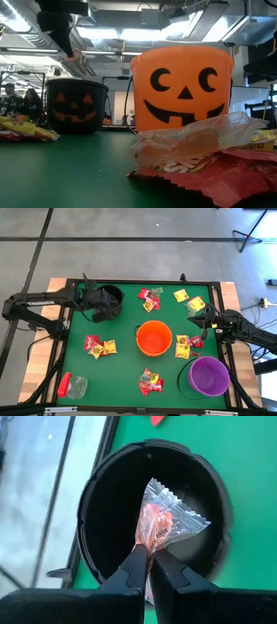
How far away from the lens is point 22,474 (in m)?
2.083

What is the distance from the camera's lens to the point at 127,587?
5.9 centimetres

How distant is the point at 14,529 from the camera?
2100mm

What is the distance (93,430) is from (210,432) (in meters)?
1.519

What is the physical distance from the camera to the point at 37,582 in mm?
1846

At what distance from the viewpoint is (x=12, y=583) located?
6.786ft

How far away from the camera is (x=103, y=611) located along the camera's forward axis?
0.116ft

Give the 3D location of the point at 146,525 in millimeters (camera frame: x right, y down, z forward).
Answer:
(4, 3, 107)

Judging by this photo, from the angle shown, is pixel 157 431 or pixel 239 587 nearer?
pixel 239 587

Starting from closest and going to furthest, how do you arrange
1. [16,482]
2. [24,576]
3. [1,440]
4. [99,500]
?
[99,500] → [24,576] → [16,482] → [1,440]

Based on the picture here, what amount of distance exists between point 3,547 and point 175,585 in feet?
8.995

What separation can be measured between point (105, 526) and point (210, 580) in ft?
0.527

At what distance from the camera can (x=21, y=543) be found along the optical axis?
201.9 centimetres

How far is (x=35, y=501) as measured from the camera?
193.1cm

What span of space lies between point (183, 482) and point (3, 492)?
269.8cm

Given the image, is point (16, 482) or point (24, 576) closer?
point (24, 576)

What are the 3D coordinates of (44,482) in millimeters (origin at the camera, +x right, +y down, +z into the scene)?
(-972, -391, 1873)

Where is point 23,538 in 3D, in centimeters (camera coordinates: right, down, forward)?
(-129.1, 20.9, 200.5)

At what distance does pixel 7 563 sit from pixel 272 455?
2643 mm

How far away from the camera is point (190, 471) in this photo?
0.222m

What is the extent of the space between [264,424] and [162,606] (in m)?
0.304

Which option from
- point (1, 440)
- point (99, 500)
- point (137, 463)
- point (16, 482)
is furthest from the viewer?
point (1, 440)

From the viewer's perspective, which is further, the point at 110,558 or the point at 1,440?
the point at 1,440
